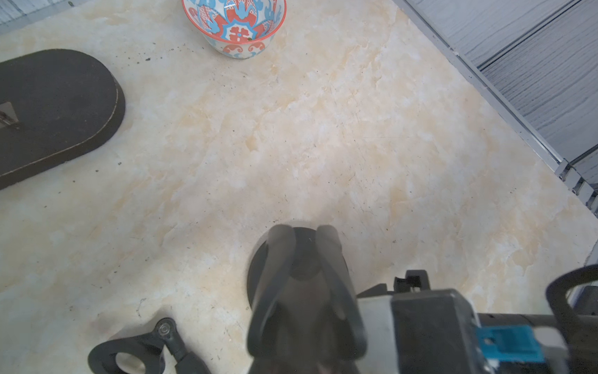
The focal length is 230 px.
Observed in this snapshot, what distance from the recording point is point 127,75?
0.296 meters

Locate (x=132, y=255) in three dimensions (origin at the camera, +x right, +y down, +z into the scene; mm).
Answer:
(-174, 67, 239)

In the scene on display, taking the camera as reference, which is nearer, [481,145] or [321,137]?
[321,137]

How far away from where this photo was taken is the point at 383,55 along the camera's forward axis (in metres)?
0.377

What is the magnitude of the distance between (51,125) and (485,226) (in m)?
0.530

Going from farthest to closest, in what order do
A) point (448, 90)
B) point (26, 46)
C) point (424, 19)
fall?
point (424, 19)
point (448, 90)
point (26, 46)

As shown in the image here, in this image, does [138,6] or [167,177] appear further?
[138,6]

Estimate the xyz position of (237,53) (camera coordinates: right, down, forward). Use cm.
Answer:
(-7.7, -15.7, 30.3)

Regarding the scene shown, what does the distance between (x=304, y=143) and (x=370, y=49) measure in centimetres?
19.2

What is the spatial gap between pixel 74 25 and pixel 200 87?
17.4 centimetres

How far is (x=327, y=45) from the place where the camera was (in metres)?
0.364

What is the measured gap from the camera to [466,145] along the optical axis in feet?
1.157

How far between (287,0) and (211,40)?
0.551 feet

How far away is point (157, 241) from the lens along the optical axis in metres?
0.247

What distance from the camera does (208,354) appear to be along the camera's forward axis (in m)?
0.224

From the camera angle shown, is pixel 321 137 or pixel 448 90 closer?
pixel 321 137

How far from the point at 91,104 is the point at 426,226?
16.46 inches

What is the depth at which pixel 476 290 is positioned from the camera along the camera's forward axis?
0.290m

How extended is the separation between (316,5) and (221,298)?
420 mm

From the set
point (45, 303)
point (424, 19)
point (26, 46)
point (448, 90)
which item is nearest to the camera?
point (45, 303)

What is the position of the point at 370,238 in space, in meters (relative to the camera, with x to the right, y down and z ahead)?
(0.087, 0.060, 0.287)

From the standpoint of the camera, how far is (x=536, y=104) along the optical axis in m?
0.428

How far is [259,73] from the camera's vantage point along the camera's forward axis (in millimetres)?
329
